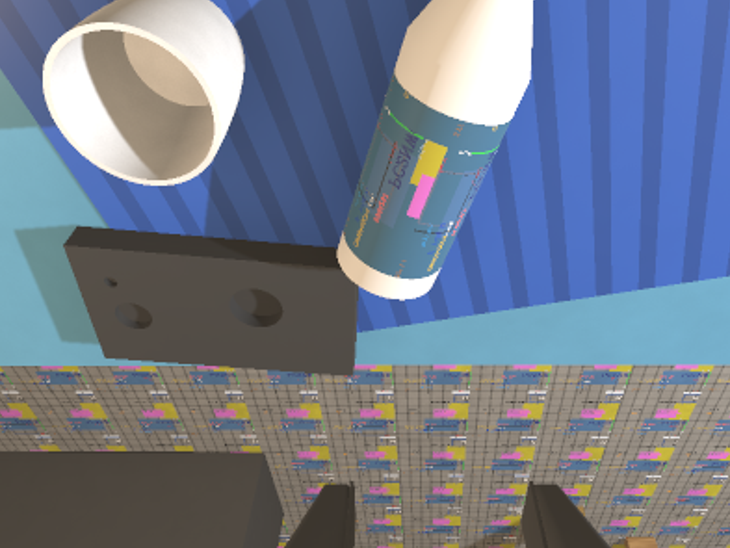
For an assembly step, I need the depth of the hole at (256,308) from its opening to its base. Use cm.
approximately 1 cm
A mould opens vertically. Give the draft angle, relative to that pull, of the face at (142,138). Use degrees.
approximately 3 degrees
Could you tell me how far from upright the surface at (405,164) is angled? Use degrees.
approximately 62 degrees
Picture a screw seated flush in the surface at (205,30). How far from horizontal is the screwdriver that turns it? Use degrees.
approximately 4 degrees
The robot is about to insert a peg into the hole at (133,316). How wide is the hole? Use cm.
approximately 2 cm
